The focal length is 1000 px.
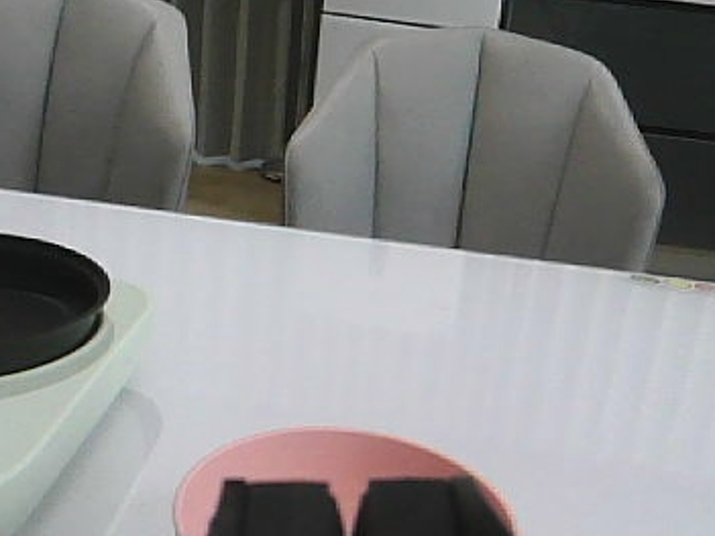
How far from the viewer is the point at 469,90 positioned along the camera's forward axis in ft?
4.463

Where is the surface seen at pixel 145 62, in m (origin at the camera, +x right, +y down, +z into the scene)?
(-0.281, -0.273, 1.331)

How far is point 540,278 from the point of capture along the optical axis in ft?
2.863

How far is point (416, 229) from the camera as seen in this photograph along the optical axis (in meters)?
1.355

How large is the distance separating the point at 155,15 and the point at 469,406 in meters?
0.929

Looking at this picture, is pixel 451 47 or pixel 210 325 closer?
pixel 210 325

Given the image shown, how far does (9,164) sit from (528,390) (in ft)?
3.242

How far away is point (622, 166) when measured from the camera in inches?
49.24

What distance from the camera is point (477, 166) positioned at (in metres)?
1.353

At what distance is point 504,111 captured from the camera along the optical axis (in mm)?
1342

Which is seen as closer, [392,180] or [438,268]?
[438,268]

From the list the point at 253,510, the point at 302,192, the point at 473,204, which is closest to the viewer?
the point at 253,510

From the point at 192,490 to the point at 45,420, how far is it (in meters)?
0.080

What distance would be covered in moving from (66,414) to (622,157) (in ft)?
3.142

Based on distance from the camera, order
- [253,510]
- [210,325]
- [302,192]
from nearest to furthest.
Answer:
[253,510]
[210,325]
[302,192]

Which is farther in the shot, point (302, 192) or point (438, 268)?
point (302, 192)

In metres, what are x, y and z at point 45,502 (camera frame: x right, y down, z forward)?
(-0.146, 0.109, 0.465)

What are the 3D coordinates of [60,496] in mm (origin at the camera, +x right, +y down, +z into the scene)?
(-141, 108, 473)

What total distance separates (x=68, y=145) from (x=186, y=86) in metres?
0.206

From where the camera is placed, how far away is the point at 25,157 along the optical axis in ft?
4.615

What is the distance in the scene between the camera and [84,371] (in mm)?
472

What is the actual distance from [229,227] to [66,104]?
0.589 metres

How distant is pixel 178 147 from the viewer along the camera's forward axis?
1258mm
